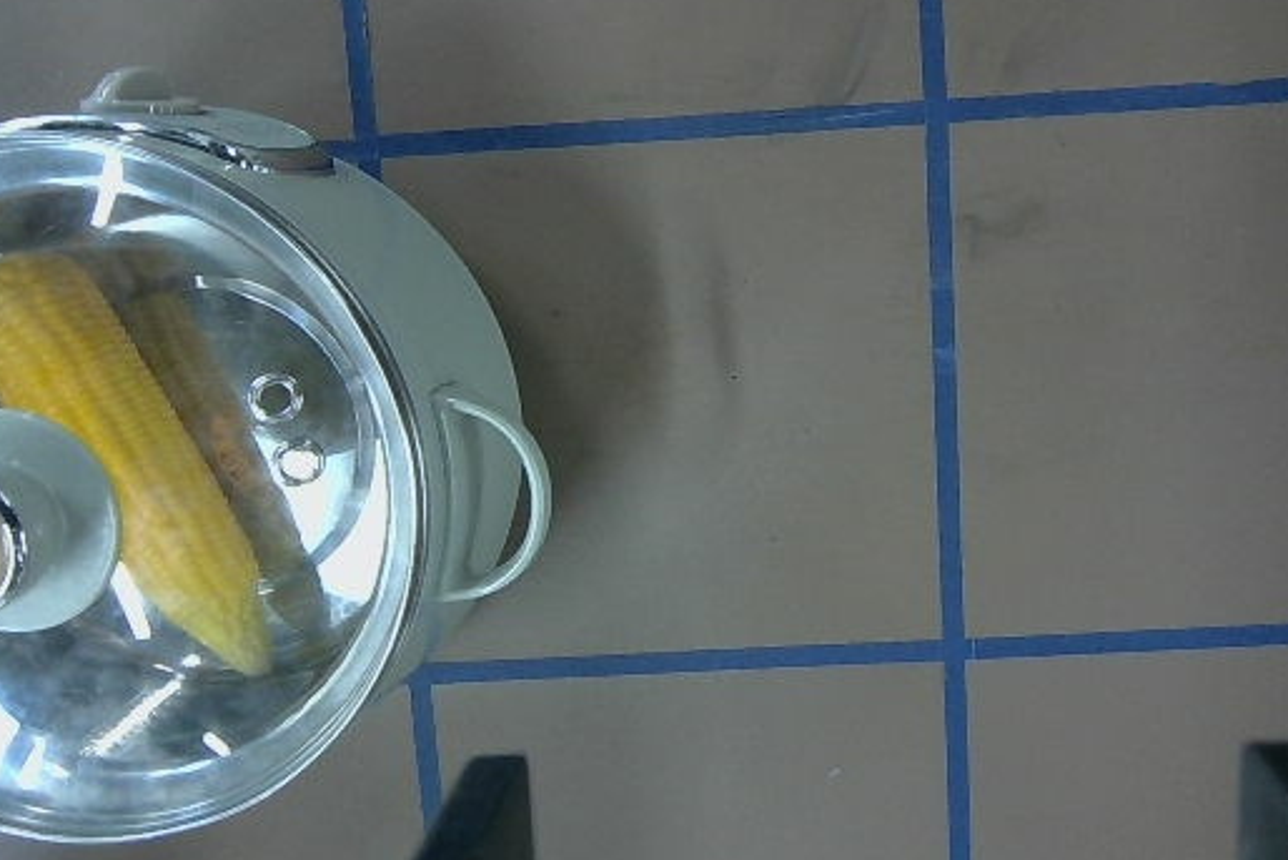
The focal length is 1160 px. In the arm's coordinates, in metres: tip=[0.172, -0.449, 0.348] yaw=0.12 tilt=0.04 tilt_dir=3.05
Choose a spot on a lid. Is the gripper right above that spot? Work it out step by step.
Lid: at (201, 500)
Where the gripper would land: (849, 409)
Error right in the image ~ -0.241 m
Error up in the image ~ -0.019 m
Image right, in the arm's axes = (cos(yaw), sin(yaw)) = (cos(0.12), sin(0.12)) = (0.993, 0.120)
Image up, in the arm's axes = (-sin(yaw), cos(yaw)) = (-0.120, 0.993)
Move = error right * image right + error up * image up = -0.241 * (0.993, 0.120) + (-0.019) * (-0.120, 0.993) = (-0.237, -0.048) m
Target = tip + move = (0.172, -0.449) + (-0.237, -0.048) = (-0.065, -0.497) m
Distance to move = sqrt((-0.237)**2 + (-0.048)**2) = 0.242 m
Lined up (within 0.02 m)? 0.242 >= 0.02, so no
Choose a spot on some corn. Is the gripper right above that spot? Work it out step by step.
Corn: at (63, 362)
Where the gripper would land: (849, 409)
Error right in the image ~ -0.283 m
Error up in the image ~ 0.034 m
Image right, in the arm's axes = (cos(yaw), sin(yaw)) = (cos(0.12), sin(0.12)) = (0.993, 0.120)
Image up, in the arm's axes = (-sin(yaw), cos(yaw)) = (-0.120, 0.993)
Move = error right * image right + error up * image up = -0.283 * (0.993, 0.120) + 0.034 * (-0.120, 0.993) = (-0.285, 0.000) m
Target = tip + move = (0.172, -0.449) + (-0.285, 0.000) = (-0.113, -0.449) m
Distance to move = sqrt((-0.285)**2 + 0.000**2) = 0.285 m
Lined up (within 0.02 m)? 0.285 >= 0.02, so no
